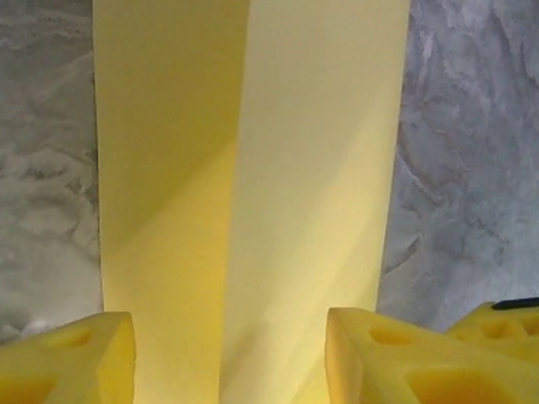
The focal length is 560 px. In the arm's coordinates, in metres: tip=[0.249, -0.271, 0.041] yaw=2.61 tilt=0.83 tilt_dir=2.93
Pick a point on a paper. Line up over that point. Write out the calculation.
Paper: at (251, 40)
Where the gripper would land: (188, 318)
Offset right in the picture ≈ 0.011 m
Offset up in the picture ≈ 0.048 m
Picture right, in the arm's axes = (cos(yaw), sin(yaw)) = (cos(2.61), sin(2.61)) = (-0.862, 0.507)
Picture up, in the arm's axes = (-sin(yaw), cos(yaw)) = (-0.507, -0.862)
Move = offset right * picture right + offset up * picture up = 0.011 * (-0.862, 0.507) + 0.048 * (-0.507, -0.862) = (-0.034, -0.036) m
Target = tip + move = (0.249, -0.271) + (-0.034, -0.036) = (0.215, -0.307) m
Length of the move = sqrt((-0.034)^2 + (-0.036)^2) = 0.050 m
Lined up before moving (within 0.02 m)? 0.050 >= 0.02, so no
